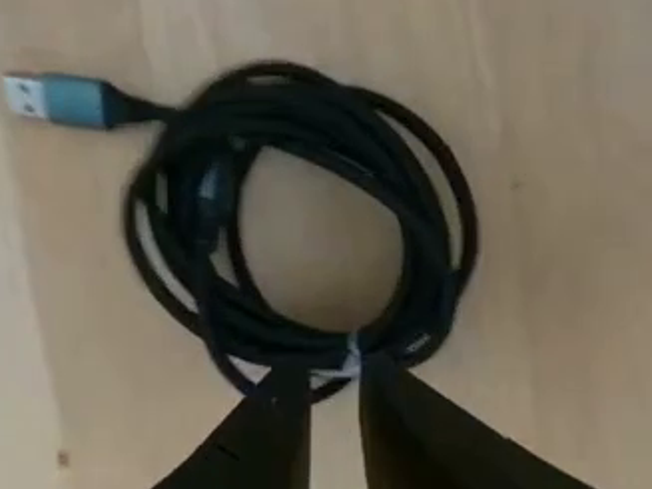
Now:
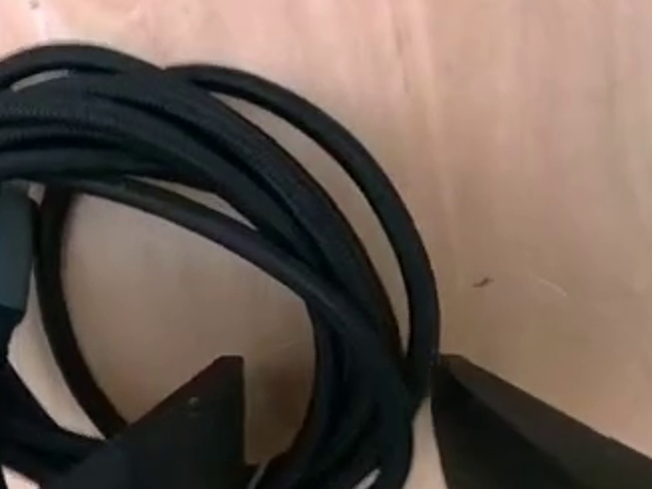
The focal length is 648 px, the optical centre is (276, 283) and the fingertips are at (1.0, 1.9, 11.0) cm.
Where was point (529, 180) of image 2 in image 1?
[543, 124]
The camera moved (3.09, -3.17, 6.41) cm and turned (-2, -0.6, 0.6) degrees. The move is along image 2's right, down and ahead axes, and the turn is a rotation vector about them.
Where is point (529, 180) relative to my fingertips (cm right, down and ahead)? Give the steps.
Same point in image 1: (543, 124)
Lens distortion: small
With the camera's turn undone = (543, 124) rotated by (2, 0.6, -0.6) degrees = (552, 96)
Disparity in y = 96 - 180 = -84 px
Pixels from centre = 96 - 283 = -187 px
Depth = (focal length * move down - pixels from centre * move ahead) / disparity = (648 * (-3.17) - (-187) * 6.41) / (-84) = (-2054.16 - (-1198.67)) / (-84) = -855.49 / (-84) = 10.2 cm
Right of the camera = (x - centre x) * depth / focal length = (529 - 276) * 10.2 / 648 = 4.0 cm
Down from the camera = (y - centre y) * depth / focal length = (180 - 283) * 10.2 / 648 = -1.6 cm
Offset = (right, down, depth) - fingertips = (4.0, -1.6, 10.2) - (1.0, 1.9, 11.0) = (3.0, -3.5, -0.8) cm
Would the fingertips close on that exact spot? no
